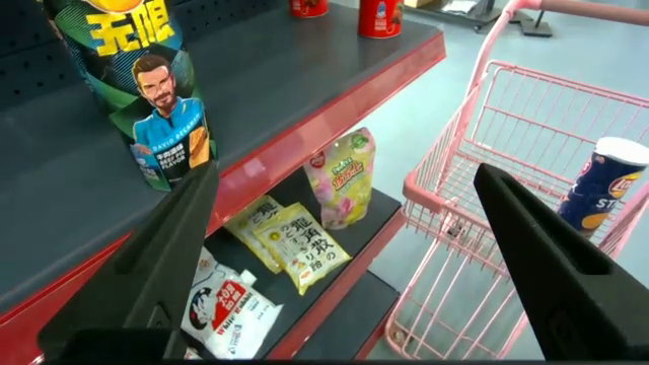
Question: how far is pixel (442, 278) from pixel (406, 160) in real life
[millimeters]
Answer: 669 millimeters

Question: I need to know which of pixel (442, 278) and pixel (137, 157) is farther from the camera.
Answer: pixel (442, 278)

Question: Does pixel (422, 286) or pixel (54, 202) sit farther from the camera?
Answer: pixel (422, 286)

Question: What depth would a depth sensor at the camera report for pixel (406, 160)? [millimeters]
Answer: 1677 millimeters

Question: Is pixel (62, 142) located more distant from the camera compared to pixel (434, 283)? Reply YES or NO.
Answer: NO

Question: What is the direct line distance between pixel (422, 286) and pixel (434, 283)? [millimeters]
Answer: 47 millimeters

